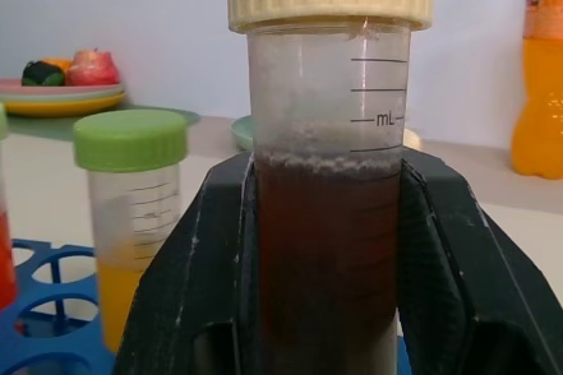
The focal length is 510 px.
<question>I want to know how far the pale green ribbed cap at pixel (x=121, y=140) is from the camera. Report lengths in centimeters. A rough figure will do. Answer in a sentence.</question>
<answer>In camera coordinates, the pale green ribbed cap at pixel (x=121, y=140) has a depth of 14 cm.</answer>
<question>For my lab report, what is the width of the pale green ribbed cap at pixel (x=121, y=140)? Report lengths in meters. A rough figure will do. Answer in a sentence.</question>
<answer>From the image, the width of the pale green ribbed cap at pixel (x=121, y=140) is estimated at 0.03 m.</answer>
